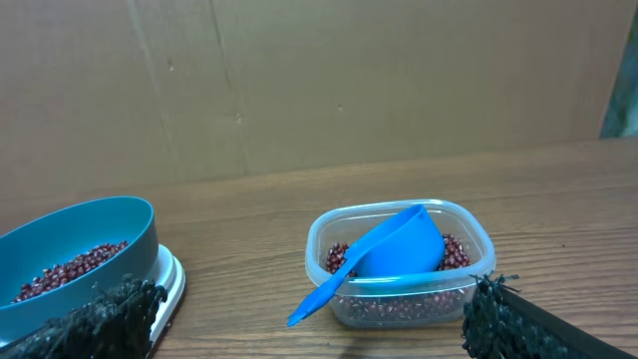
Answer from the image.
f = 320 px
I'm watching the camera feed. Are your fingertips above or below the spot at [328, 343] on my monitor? above
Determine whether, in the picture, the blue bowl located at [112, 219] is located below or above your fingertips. above
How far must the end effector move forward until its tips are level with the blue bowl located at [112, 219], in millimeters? 255 mm
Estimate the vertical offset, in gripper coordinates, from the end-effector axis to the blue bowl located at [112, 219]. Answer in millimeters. down by 134 mm
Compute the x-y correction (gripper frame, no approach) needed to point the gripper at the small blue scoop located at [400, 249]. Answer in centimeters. right by 6.6 cm and down by 8.8 cm
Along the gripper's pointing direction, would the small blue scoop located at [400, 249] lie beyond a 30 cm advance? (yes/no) no
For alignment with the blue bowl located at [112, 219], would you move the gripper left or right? left
